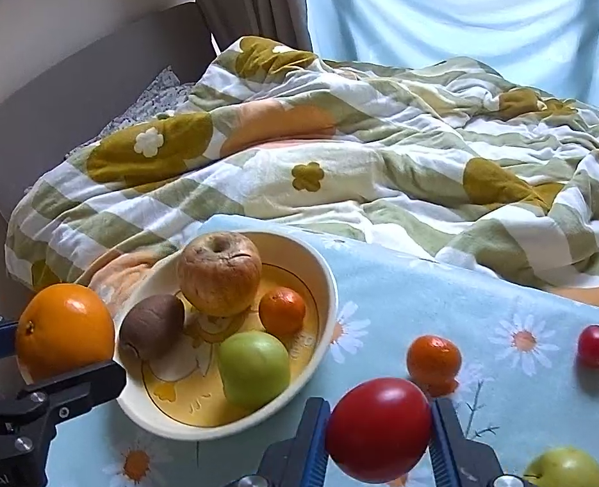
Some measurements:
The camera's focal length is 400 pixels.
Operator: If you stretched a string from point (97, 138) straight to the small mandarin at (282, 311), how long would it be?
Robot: 1199 mm.
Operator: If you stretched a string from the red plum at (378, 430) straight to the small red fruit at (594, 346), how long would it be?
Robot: 225 mm.
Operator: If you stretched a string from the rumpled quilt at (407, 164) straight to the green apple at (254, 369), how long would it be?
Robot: 588 mm.
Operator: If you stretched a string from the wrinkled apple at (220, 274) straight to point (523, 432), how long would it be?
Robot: 245 mm.
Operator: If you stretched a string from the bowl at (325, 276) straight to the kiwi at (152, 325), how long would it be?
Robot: 148 mm.
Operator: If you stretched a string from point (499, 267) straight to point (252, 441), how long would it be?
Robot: 386 mm.
